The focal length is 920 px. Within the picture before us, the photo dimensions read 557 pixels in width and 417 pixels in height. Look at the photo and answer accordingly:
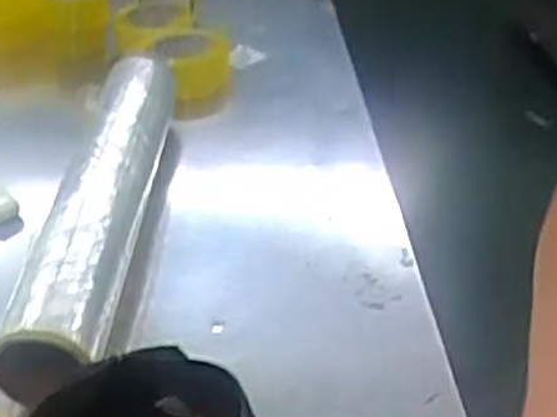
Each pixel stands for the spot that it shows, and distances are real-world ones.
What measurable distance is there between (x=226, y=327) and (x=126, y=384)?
0.215m

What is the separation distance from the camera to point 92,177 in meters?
0.852

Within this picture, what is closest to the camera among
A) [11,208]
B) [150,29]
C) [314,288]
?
[314,288]

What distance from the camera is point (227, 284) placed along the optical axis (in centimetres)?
88.0

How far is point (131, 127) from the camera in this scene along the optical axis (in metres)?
0.946

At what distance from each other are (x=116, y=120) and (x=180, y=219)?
0.138m

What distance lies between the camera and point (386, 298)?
2.829 ft

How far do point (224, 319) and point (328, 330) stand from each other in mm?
99

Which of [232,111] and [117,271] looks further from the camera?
[232,111]

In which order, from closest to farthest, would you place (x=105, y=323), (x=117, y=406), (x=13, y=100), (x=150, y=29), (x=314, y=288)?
1. (x=117, y=406)
2. (x=105, y=323)
3. (x=314, y=288)
4. (x=13, y=100)
5. (x=150, y=29)

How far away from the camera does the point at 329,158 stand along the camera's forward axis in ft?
4.636

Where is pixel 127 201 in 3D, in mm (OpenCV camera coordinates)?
(-145, -7, 878)

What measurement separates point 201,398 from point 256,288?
0.222 m

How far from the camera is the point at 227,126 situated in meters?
1.324

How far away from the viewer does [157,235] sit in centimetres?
92.0

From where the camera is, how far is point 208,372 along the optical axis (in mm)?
645

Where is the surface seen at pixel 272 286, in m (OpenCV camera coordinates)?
(-0.006, 0.075, 0.871)

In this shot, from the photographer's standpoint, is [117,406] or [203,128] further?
[203,128]

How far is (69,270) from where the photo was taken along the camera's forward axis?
0.771m

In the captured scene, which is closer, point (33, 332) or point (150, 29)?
point (33, 332)

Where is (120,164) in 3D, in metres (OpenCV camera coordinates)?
(-0.154, -0.043, 0.887)

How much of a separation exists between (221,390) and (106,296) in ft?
0.565

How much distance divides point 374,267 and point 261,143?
0.569 metres
